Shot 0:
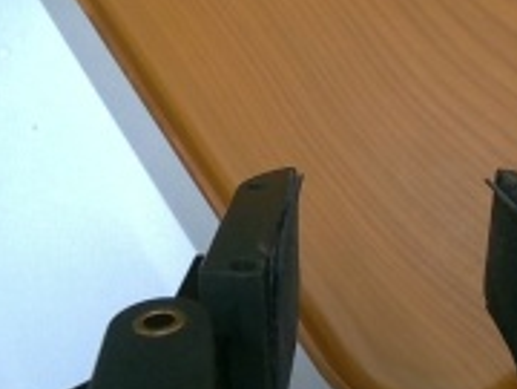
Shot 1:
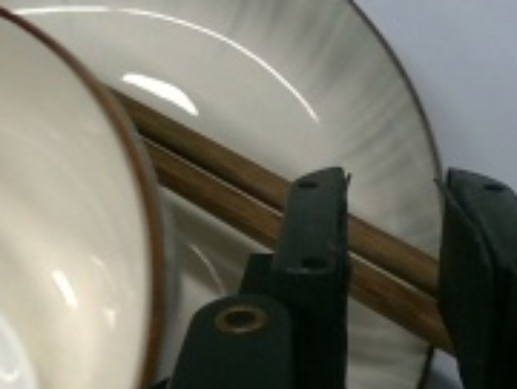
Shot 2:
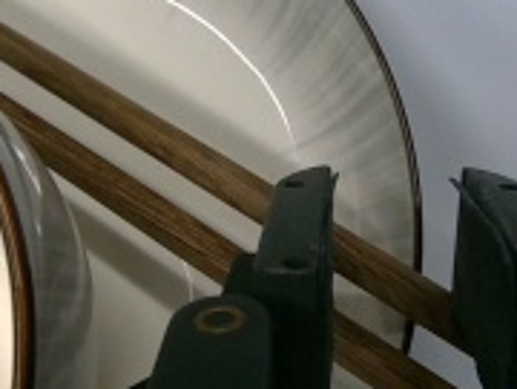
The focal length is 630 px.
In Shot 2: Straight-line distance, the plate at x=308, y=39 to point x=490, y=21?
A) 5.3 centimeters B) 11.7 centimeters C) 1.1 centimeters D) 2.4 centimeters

A)

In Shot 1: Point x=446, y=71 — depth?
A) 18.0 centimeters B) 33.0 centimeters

A)

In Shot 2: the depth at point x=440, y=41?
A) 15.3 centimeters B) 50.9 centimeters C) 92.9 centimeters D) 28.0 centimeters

A)

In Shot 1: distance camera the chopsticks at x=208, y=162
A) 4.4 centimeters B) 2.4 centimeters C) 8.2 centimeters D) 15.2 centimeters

D)

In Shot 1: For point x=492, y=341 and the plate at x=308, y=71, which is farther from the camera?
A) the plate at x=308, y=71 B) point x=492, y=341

A)

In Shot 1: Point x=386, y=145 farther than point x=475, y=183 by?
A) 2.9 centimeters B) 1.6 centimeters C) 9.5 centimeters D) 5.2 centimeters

D)

